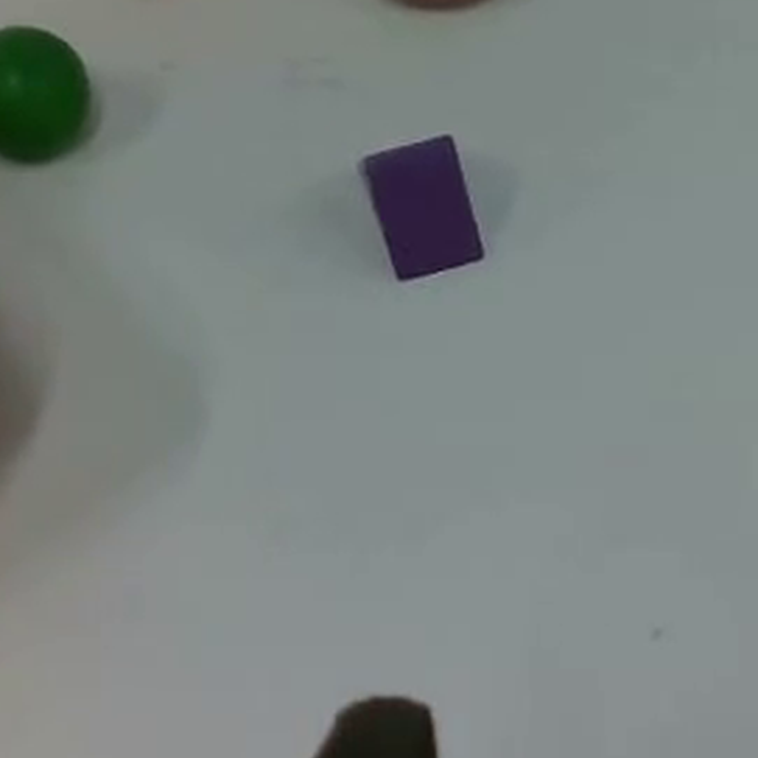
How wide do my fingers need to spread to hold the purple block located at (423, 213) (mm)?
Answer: Close to 29 mm.
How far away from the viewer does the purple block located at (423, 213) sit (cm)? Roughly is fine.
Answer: The camera is 53 cm from the purple block located at (423, 213).
